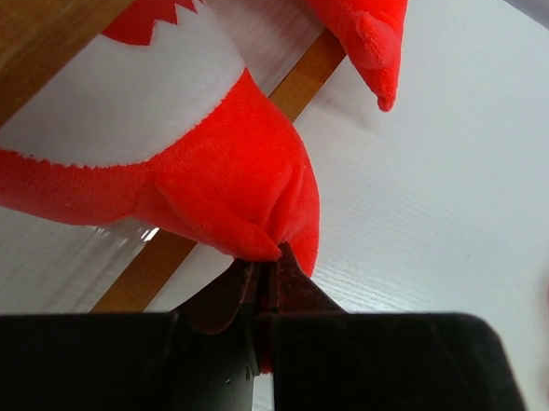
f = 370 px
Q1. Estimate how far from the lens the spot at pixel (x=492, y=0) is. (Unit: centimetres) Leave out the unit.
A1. 27.8

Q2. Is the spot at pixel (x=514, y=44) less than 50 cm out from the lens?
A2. yep

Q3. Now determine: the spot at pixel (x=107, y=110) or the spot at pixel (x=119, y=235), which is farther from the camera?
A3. spot at pixel (x=119, y=235)

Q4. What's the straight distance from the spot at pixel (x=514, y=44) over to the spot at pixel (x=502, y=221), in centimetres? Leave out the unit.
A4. 14.1

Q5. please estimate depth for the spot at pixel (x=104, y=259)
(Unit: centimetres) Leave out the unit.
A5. 19.6

